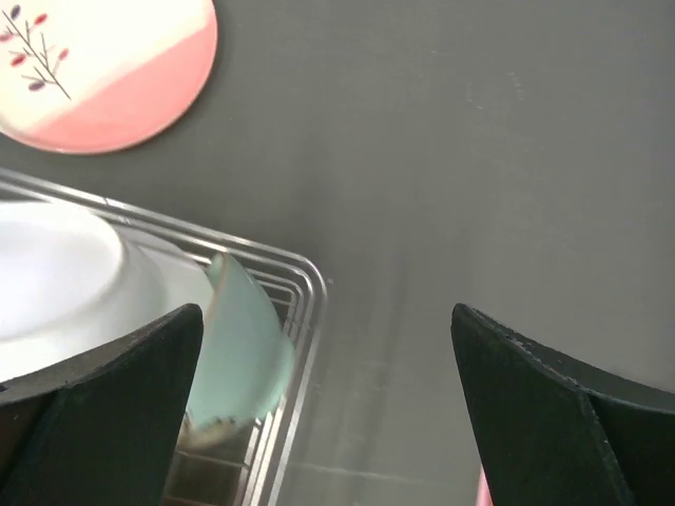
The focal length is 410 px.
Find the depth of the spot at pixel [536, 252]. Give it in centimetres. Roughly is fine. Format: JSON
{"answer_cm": 36}

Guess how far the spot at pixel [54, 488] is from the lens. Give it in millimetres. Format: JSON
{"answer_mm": 70}

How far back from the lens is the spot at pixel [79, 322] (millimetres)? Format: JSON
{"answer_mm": 187}

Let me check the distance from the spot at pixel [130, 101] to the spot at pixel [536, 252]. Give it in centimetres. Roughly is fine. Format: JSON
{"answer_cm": 37}

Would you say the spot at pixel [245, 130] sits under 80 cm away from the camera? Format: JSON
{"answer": true}

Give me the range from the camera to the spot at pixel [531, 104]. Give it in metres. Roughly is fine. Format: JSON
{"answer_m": 0.38}

